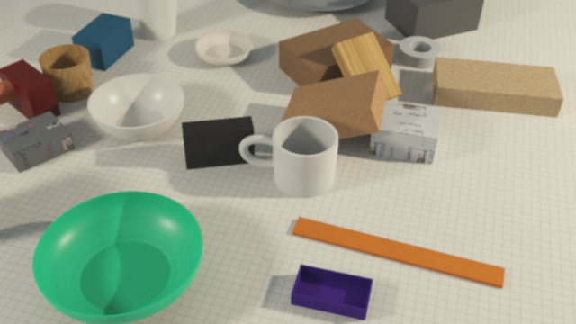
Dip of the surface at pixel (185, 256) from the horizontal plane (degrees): 35
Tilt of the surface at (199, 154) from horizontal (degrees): 90
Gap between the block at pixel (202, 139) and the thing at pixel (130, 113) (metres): 0.028
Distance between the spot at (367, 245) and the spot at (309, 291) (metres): 0.086
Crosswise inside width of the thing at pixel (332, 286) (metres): 0.035
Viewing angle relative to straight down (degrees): 49
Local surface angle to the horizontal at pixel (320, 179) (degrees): 88
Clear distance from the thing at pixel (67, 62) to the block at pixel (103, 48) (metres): 0.027
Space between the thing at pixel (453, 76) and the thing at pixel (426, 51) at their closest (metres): 0.017
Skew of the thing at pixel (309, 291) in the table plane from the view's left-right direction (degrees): 14
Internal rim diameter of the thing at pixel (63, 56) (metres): 0.062
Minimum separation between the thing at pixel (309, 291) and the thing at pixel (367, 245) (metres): 0.043
